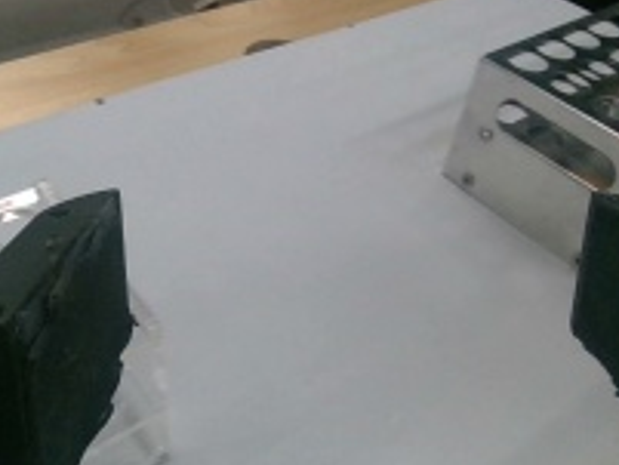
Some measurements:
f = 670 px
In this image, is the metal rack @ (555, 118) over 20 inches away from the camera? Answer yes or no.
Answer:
no
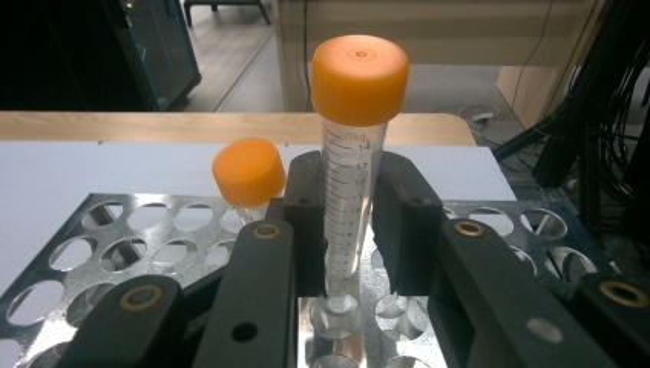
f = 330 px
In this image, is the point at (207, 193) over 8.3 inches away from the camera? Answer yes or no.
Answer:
yes
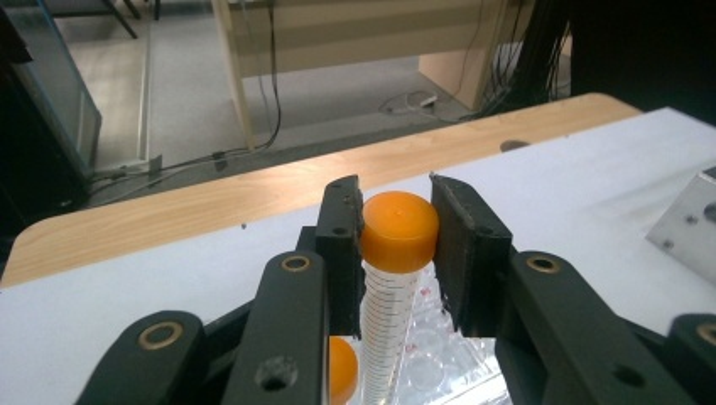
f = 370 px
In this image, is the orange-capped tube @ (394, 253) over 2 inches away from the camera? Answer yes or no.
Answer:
yes
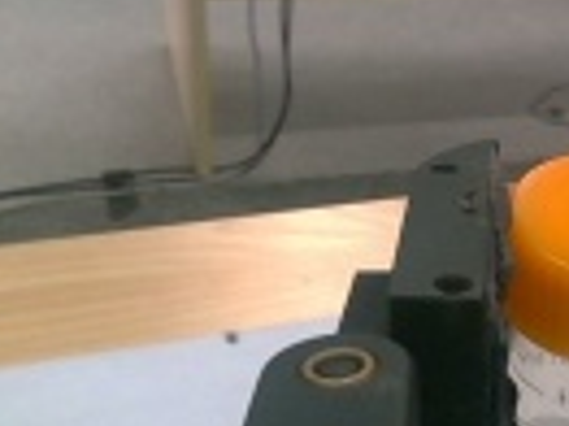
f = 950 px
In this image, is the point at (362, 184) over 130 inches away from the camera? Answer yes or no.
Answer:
no
